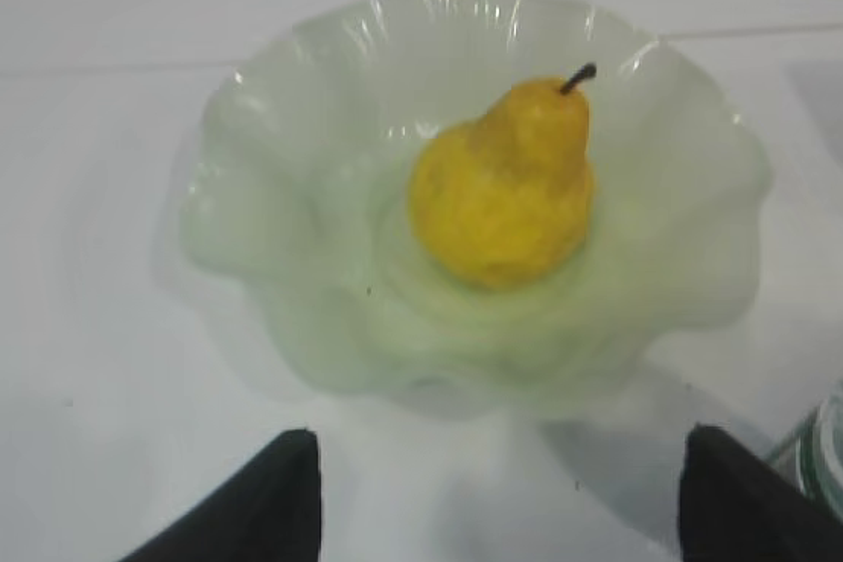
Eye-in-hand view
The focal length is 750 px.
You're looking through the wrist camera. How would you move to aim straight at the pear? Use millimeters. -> right by 2, up by 11
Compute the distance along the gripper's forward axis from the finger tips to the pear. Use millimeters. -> 156
